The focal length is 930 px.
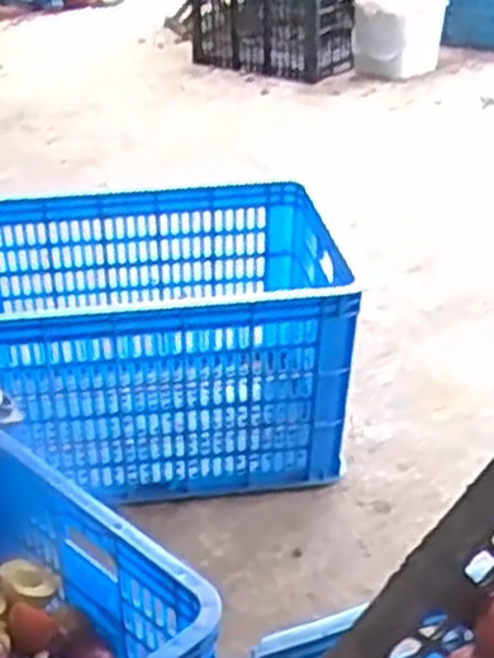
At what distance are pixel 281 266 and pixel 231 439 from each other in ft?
1.07

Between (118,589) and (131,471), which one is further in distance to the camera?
(131,471)

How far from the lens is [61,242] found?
4.595 ft

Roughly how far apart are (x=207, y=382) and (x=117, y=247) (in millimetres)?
337

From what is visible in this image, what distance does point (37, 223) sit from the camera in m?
1.37

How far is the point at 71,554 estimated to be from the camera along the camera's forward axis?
2.777ft

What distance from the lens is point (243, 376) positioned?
1.17 m

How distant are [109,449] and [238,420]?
0.17 metres

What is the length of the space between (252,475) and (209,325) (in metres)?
0.25

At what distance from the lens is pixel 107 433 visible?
1.20 m

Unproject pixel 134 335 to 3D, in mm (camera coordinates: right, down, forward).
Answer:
(-134, 9, 1113)

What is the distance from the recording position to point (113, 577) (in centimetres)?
81.8

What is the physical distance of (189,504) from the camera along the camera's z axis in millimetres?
1266

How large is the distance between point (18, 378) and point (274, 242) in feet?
1.50

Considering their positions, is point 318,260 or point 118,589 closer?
point 118,589

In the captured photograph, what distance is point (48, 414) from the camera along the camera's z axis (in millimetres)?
1171

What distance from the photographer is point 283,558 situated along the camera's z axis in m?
1.19

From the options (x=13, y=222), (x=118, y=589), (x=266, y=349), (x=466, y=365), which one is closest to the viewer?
(x=118, y=589)

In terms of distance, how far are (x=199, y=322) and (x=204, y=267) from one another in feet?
1.17

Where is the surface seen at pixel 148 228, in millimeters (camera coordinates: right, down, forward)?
(-144, -145, 1382)

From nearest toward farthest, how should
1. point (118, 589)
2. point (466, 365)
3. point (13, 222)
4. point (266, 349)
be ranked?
point (118, 589) → point (266, 349) → point (13, 222) → point (466, 365)

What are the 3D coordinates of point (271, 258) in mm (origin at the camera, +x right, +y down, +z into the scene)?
(35, -103, 1418)

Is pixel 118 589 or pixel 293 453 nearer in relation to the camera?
pixel 118 589
